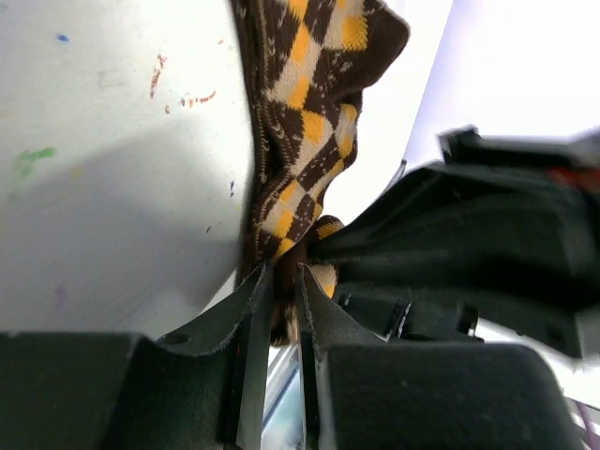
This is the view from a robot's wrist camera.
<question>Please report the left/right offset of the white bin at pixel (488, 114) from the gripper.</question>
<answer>No white bin in view, so I can't say.</answer>
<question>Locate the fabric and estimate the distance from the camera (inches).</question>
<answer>(305, 141), 5.3 in</answer>
